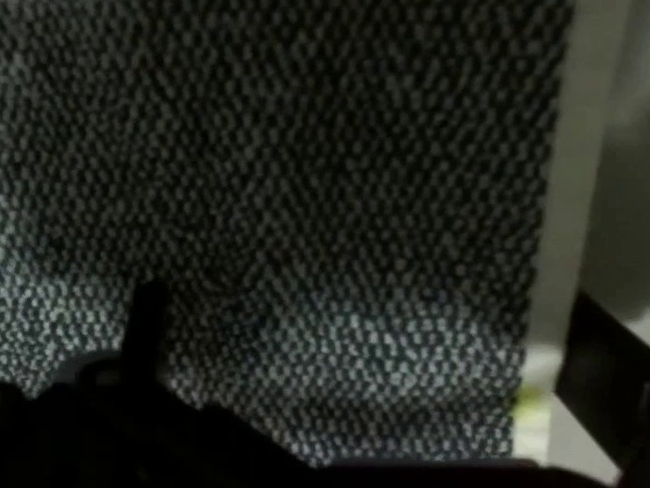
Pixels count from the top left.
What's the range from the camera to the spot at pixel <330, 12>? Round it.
13 centimeters
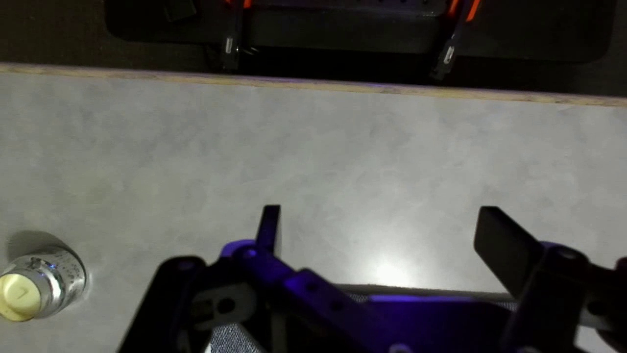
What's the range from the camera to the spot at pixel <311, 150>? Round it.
43 centimeters
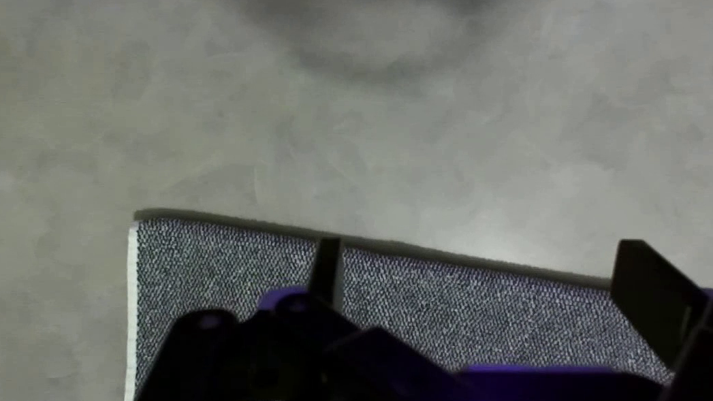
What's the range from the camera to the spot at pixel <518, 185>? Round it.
37 centimeters
